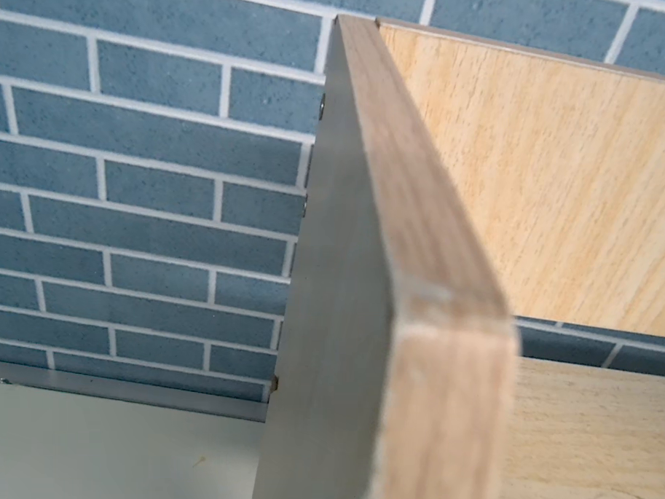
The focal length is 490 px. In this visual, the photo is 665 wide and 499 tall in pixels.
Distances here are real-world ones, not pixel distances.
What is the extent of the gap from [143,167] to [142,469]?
9.35 inches

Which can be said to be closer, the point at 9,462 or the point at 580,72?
the point at 580,72

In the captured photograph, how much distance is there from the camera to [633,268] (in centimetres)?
18.9

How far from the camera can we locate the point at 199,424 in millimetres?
459

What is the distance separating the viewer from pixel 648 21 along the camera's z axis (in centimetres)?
30.9

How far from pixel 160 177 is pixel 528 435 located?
1.002ft

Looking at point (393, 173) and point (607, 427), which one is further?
point (607, 427)

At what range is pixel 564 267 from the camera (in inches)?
7.50

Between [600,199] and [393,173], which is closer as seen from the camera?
[393,173]

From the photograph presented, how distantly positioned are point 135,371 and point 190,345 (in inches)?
2.85

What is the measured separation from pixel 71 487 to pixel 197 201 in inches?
9.39

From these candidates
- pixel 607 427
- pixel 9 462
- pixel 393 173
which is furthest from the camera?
pixel 9 462

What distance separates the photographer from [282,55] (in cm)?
32.8

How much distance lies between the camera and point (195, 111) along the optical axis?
35.0cm

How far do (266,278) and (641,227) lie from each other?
0.998 ft

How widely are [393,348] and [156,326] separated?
458mm

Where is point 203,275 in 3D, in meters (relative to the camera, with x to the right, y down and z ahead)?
(-0.114, 0.022, 0.430)

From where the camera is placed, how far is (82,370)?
1.648ft

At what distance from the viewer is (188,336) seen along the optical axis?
47.1cm

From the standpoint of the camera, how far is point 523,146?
0.164 meters

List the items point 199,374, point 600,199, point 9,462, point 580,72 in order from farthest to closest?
point 199,374 > point 9,462 > point 600,199 > point 580,72

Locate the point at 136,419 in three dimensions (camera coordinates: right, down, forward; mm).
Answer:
(-181, 146, 452)

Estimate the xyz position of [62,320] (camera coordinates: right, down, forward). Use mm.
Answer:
(-260, 63, 467)
